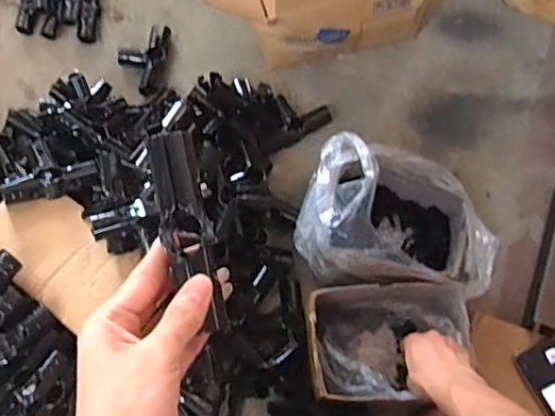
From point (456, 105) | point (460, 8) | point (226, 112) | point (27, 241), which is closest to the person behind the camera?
point (27, 241)

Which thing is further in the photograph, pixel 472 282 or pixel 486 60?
pixel 486 60

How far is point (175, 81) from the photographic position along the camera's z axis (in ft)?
3.311

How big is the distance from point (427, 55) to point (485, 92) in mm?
122

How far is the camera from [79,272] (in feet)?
2.324

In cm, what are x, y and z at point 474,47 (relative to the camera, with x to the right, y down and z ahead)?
(34.7, -28.4, 104.8)

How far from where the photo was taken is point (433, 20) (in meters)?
1.111

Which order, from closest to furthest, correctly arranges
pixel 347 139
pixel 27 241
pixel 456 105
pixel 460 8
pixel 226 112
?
1. pixel 27 241
2. pixel 347 139
3. pixel 226 112
4. pixel 456 105
5. pixel 460 8

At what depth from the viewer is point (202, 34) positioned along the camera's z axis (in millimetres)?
1059

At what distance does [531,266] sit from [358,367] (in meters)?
0.336

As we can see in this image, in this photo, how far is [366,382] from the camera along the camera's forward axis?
744mm

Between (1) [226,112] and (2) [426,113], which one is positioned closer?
(1) [226,112]

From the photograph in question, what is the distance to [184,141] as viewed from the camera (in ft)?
1.220

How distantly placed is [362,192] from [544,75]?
0.489 m

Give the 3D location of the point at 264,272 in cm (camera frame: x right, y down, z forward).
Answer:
(-1.9, 8.8, 78.2)

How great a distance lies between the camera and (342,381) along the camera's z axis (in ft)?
2.478

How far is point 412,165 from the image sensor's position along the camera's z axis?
88.5 centimetres

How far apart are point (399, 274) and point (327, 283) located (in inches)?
4.43

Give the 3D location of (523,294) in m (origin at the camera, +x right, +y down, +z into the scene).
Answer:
(0.364, 0.130, 0.879)

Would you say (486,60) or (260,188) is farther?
(486,60)

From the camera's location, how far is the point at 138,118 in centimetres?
89.5

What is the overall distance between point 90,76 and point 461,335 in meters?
0.729

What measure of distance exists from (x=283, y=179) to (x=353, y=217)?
187 mm
